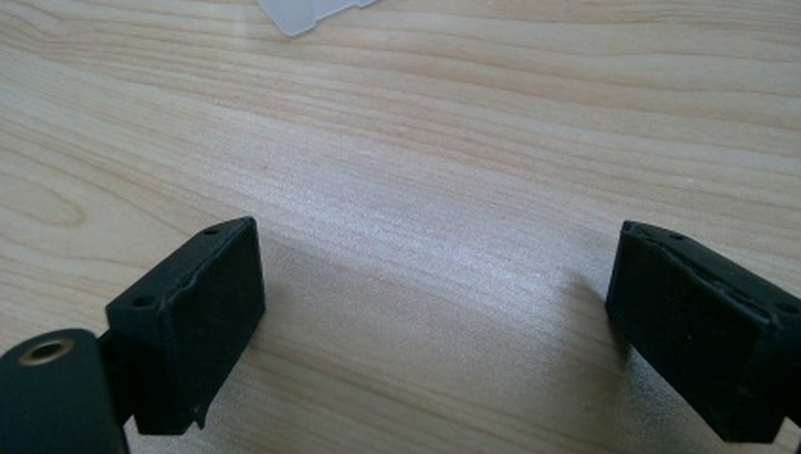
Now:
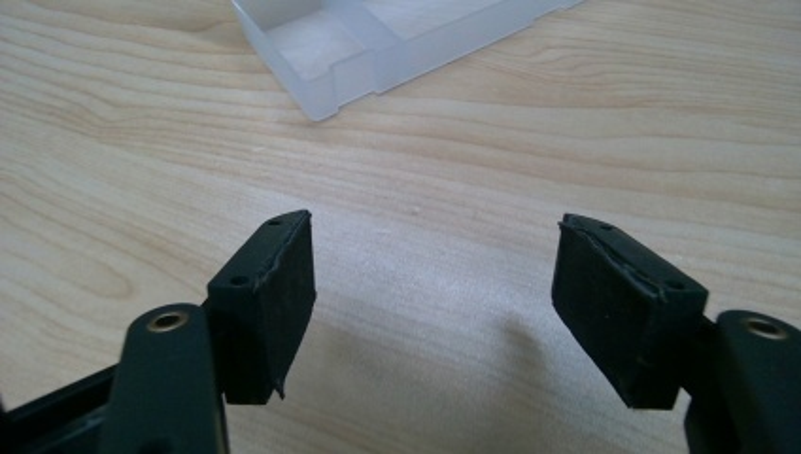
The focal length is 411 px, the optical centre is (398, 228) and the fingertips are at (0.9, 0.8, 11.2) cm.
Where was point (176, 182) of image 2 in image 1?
[132, 102]
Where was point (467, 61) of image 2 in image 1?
out of view
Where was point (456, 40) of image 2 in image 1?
out of view
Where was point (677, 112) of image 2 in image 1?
[692, 28]
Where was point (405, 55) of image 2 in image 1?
out of view
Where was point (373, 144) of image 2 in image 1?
[354, 61]
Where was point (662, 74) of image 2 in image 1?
out of view
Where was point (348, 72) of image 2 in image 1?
out of view
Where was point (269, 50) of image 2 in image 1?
out of view
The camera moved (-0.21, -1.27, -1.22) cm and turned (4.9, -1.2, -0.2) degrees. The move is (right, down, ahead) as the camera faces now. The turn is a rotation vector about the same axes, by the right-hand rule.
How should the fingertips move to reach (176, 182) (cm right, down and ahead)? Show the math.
Match in image 1: (132, 102)
Lens distortion: small
With the camera's turn undone = (132, 102) rotated by (-4.9, 1.2, 0.2) degrees = (150, 140)
Parallax in y = 140 − 182 = -42 px
Pixels from centre = 140 − 228 = -88 px
Depth = (focal length × move down − pixels from centre × move ahead) ÷ parallax = (411 × (-1.27) − (-88) × (-1.22)) ÷ (-42) = (-521.97 − 107.36) ÷ (-42) = -629.33 ÷ (-42) = 15.0 cm
Right of the camera = (x − centre x) × depth ÷ focal length = (176 − 398) × 15.0 ÷ 411 = -8.1 cm
Down from the camera = (y − centre y) × depth ÷ focal length = (182 − 228) × 15.0 ÷ 411 = -1.7 cm
Offset = (right, down, depth) − fingertips = (-8.1, -1.7, 15.0) − (0.9, 0.8, 11.2) = (-9.0, -2.5, 3.8) cm
If I closed now, would that point be between the fingertips? no
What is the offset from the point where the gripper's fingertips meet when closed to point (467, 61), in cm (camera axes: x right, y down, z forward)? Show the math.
Match in image 1: out of view, so can't triangulate
Depth by eye ≈ 17.9 cm
Right of the camera = (x − centre x) × depth ÷ focal length = (467 − 398) × 17.9 ÷ 411 = 3.0 cm
Down from the camera = (y − centre y) × depth ÷ focal length = (61 − 228) × 17.9 ÷ 411 = -7.3 cm
Offset = (right, down, depth) − fingertips = (3.0, -7.3, 17.9) − (0.9, 0.8, 11.2) = (2.1, -8.1, 6.7) cm
If I closed now, would that point be between the fingertips? no
